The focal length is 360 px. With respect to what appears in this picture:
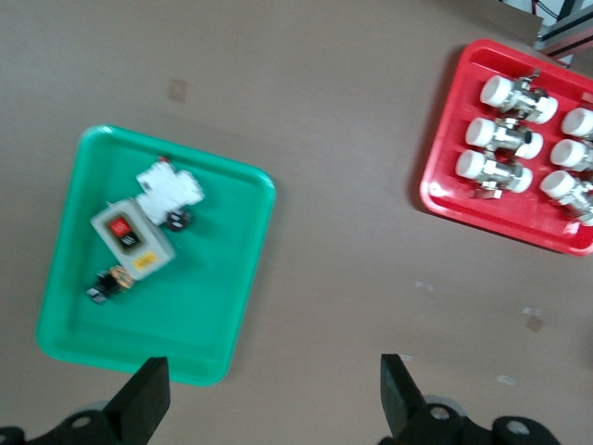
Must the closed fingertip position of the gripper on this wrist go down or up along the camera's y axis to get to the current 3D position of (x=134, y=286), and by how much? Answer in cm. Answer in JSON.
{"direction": "down", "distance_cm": 2.6}

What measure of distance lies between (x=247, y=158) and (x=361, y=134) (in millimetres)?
173

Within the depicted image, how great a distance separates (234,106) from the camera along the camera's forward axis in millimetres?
507

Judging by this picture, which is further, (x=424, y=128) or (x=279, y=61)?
(x=424, y=128)

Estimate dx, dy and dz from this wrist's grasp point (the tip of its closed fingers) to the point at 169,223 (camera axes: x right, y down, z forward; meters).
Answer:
(-0.161, -0.066, 0.307)

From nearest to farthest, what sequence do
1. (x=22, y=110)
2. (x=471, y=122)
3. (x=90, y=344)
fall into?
(x=22, y=110), (x=90, y=344), (x=471, y=122)

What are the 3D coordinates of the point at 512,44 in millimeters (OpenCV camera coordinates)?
(329, -282, 549)

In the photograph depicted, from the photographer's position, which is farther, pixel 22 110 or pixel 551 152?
pixel 551 152

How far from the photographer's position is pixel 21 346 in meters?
0.514

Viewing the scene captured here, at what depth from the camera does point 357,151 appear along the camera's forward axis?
0.540 metres

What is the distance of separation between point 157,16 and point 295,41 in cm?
18.7

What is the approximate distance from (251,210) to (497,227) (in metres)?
0.390

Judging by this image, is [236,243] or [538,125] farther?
[538,125]

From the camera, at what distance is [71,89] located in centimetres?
47.5

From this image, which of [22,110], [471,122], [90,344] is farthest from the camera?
[471,122]

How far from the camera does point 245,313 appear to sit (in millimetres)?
553

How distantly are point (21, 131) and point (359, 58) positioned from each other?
474mm

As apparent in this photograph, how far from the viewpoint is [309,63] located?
512 millimetres

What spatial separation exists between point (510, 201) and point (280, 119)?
396 mm

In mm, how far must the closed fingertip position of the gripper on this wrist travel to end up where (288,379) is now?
453

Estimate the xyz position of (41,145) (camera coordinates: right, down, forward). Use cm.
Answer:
(-34.8, -11.0, 48.0)

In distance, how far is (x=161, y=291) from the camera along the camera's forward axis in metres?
0.528

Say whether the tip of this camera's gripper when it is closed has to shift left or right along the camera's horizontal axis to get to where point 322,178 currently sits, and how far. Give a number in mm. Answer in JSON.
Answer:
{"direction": "right", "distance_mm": 45}

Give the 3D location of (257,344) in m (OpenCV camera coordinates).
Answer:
(-0.066, 0.185, 0.562)

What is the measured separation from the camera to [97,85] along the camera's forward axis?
0.479 m

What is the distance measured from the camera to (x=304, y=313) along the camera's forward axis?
56.6cm

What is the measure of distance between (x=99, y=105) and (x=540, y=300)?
765 millimetres
